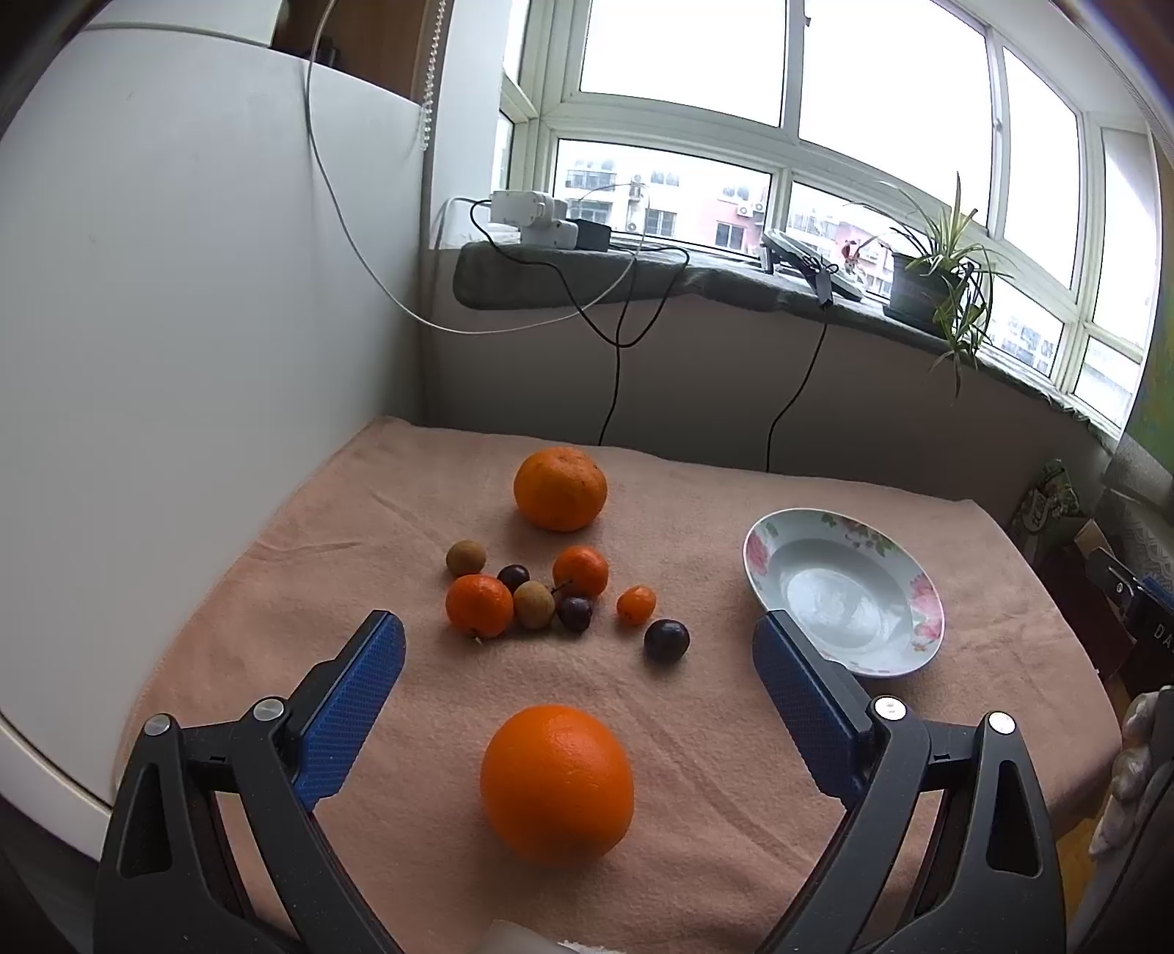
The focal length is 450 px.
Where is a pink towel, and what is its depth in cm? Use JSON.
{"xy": [698, 734], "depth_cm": 21.2}
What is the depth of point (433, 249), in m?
0.504
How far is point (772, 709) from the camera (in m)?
0.225
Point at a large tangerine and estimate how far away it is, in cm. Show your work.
Pixel: (560, 487)
Endpoints: (518, 468), (601, 510)
Span in pixels = √((601 - 518)² + (510 - 468)²) = 93 px
Actual span ≈ 7.1 cm
Depth = focal length · actual span / span in pixels = 450 · 7.1 / 93 = 34.4 cm
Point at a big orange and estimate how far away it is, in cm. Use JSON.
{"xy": [557, 781], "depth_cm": 13.9}
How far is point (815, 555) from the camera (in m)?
0.336
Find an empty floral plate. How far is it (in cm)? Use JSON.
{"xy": [843, 591], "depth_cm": 31.0}
